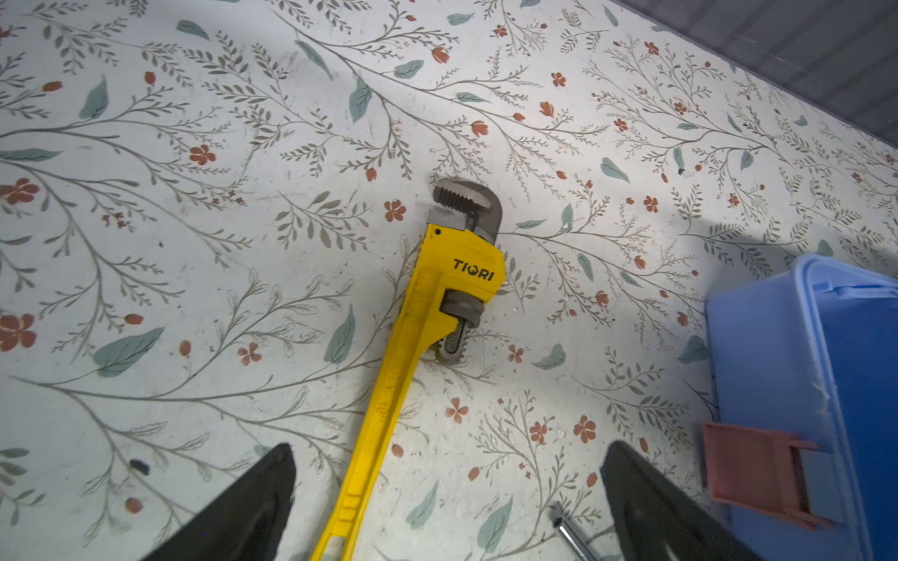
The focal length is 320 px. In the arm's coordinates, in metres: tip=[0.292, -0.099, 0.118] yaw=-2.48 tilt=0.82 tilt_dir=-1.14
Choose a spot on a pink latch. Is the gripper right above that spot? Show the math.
Pink latch: at (749, 466)
Where the gripper would land: (405, 428)
Gap right in the picture ≈ 0.229 m
Gap up in the picture ≈ -0.027 m
Picture right, in the arm's axes = (cos(yaw), sin(yaw)) = (cos(-2.48), sin(-2.48)) = (-0.789, -0.614)
Picture up, in the arm's axes = (-sin(yaw), cos(yaw)) = (0.614, -0.789)
Move = gap right × picture right + gap up × picture up = 0.229 × (-0.789, -0.614) + (-0.027) × (0.614, -0.789) = (-0.197, -0.119) m
Goal = tip + move = (0.292, -0.099) + (-0.197, -0.119) = (0.095, -0.218) m
Length of the move = √((-0.197)² + (-0.119)²) = 0.230 m
Lined up (within 0.02 m)? 0.230 ≥ 0.02, so no
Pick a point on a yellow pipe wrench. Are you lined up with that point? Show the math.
Yellow pipe wrench: at (427, 310)
Where the gripper would land: (405, 428)
Gap right in the picture ≈ 0.008 m
Gap up in the picture ≈ 0.064 m
Picture right, in the arm's axes = (cos(yaw), sin(yaw)) = (cos(-2.48), sin(-2.48)) = (-0.789, -0.614)
Picture up, in the arm's axes = (-sin(yaw), cos(yaw)) = (0.614, -0.789)
Move = gap right × picture right + gap up × picture up = 0.008 × (-0.789, -0.614) + 0.064 × (0.614, -0.789) = (0.033, -0.055) m
Goal = tip + move = (0.292, -0.099) + (0.033, -0.055) = (0.325, -0.154) m
Length of the move = √(0.033² + (-0.055)²) = 0.064 m
Lined up (within 0.02 m)? 0.064 ≥ 0.02, so no
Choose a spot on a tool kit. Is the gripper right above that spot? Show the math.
Tool kit: at (767, 350)
Where the gripper would land: (405, 428)
Gap right in the picture ≈ 0.245 m
Gap up in the picture ≈ 0.043 m
Picture right, in the arm's axes = (cos(yaw), sin(yaw)) = (cos(-2.48), sin(-2.48)) = (-0.789, -0.614)
Picture up, in the arm's axes = (-sin(yaw), cos(yaw)) = (0.614, -0.789)
Move = gap right × picture right + gap up × picture up = 0.245 × (-0.789, -0.614) + 0.043 × (0.614, -0.789) = (-0.167, -0.184) m
Goal = tip + move = (0.292, -0.099) + (-0.167, -0.184) = (0.125, -0.283) m
Length of the move = √((-0.167)² + (-0.184)²) = 0.248 m
Lined up (within 0.02 m)? 0.248 ≥ 0.02, so no
